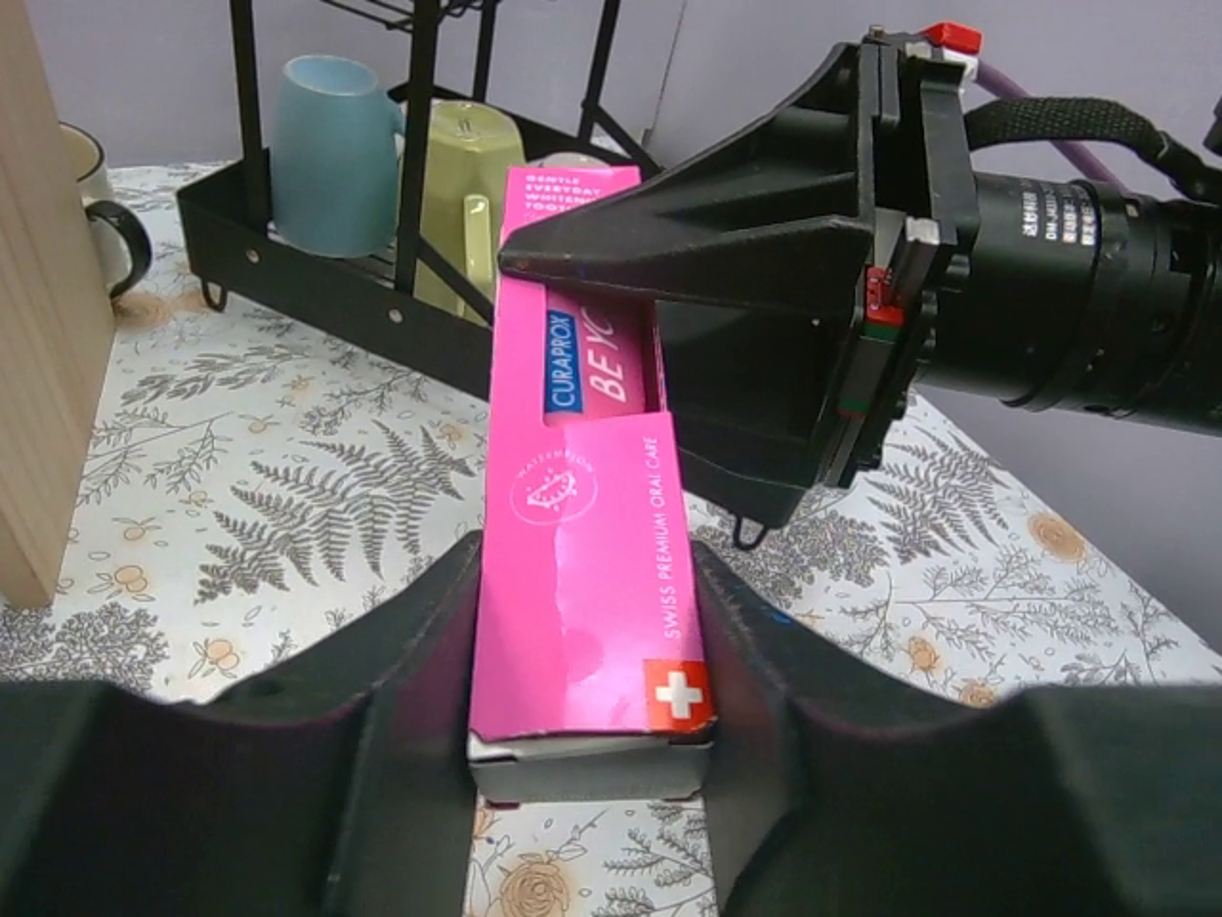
* **object width the hot pink toothpaste carton @ (x=592, y=702):** 3.4 cm
* **the hot pink toothpaste carton @ (x=592, y=702) distance to camera:** 10.6 cm
